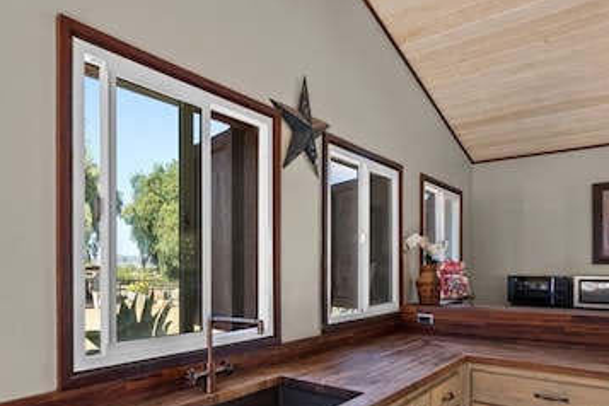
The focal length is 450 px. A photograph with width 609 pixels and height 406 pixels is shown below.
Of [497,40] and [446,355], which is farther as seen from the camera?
[497,40]

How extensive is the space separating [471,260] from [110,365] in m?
3.81

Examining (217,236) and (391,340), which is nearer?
(217,236)

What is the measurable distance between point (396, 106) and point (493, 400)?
196 centimetres

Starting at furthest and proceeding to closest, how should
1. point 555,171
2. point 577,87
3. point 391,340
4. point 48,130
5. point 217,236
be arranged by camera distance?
point 555,171 > point 577,87 > point 391,340 > point 217,236 > point 48,130

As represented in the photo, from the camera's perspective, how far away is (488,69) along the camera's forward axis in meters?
3.37

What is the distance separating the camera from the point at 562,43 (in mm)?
3078

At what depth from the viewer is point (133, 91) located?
1.61 meters

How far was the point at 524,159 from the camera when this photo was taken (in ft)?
14.2

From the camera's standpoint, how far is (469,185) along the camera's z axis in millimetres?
4494

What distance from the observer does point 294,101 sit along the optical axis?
2.30 metres

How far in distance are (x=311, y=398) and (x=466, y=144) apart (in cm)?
318

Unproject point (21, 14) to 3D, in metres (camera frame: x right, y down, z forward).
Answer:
(-0.76, -0.50, 1.22)

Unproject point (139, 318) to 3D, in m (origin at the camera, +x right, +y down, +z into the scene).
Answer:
(-0.59, 0.41, 1.53)

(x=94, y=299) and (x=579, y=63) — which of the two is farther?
(x=579, y=63)

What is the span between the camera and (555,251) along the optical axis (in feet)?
13.5

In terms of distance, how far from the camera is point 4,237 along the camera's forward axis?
1.10 m

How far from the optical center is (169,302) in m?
1.66

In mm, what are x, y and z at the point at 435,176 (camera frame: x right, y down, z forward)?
(1027, -181, 3823)

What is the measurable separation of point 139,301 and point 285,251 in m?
0.80

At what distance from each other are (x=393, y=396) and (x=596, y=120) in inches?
122

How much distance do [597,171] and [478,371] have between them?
2.58 m

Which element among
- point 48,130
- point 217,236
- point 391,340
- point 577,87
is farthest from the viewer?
point 577,87
